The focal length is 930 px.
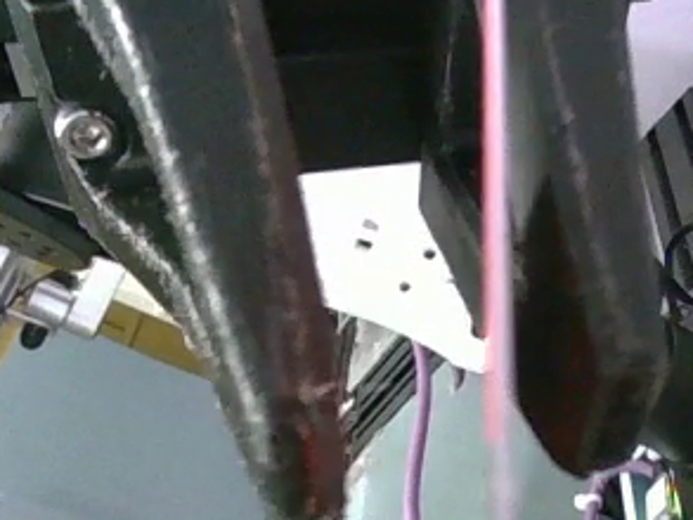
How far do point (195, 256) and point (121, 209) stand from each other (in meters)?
0.046

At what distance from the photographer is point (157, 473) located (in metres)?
3.569

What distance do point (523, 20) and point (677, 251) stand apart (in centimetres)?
54.5

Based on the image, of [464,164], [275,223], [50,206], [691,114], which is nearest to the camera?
[275,223]

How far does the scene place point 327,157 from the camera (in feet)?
0.448

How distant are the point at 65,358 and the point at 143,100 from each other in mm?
3819

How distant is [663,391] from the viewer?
42.0 cm

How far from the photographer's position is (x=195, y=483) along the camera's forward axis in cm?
359.7

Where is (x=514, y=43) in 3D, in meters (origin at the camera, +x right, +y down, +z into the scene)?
(0.014, -0.017, 0.075)

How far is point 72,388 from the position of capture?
11.990 feet

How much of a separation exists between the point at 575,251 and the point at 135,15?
0.119ft

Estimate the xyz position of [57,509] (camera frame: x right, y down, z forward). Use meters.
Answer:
(-1.030, 0.902, 3.404)

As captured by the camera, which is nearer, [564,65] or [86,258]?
[564,65]

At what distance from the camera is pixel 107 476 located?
11.530 feet

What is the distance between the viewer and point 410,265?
405 mm

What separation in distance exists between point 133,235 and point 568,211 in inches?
2.20

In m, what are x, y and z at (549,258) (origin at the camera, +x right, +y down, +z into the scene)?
(0.016, 0.000, 0.071)

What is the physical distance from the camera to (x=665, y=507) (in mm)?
448

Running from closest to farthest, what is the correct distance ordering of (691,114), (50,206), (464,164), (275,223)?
(275,223), (464,164), (50,206), (691,114)

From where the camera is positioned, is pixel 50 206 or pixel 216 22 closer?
pixel 216 22

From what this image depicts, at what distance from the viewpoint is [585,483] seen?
1.787 ft

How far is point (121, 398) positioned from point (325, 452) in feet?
12.335

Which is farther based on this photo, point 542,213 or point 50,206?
point 50,206
